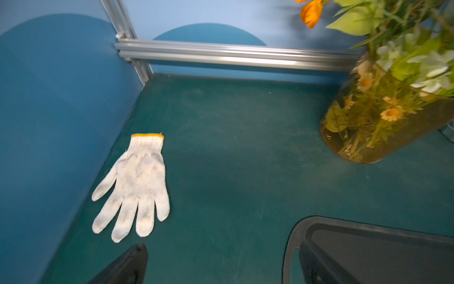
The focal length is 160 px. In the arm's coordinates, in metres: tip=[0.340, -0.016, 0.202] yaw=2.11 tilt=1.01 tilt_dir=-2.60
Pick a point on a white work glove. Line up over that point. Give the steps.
White work glove: at (137, 170)
Spot straight below the gripper: (226, 249)
Gap right in the image ≈ -0.174 m
Gap up in the image ≈ 0.128 m
Image right, in the arm's axes = (cos(yaw), sin(yaw)) = (cos(2.11), sin(2.11)) = (-0.513, 0.858)
Image up, in the arm's axes = (-sin(yaw), cos(yaw)) = (-0.858, -0.513)
Move = gap right × image right + gap up × image up = -0.174 × (-0.513, 0.858) + 0.128 × (-0.858, -0.513) = (-0.021, -0.215) m
Goal = tip + move = (0.340, -0.016) + (-0.021, -0.215) = (0.319, -0.231) m
Length of the move = √((-0.021)² + (-0.215)²) = 0.216 m
Lined up already (within 0.02 m)? 0.216 ≥ 0.02, so no
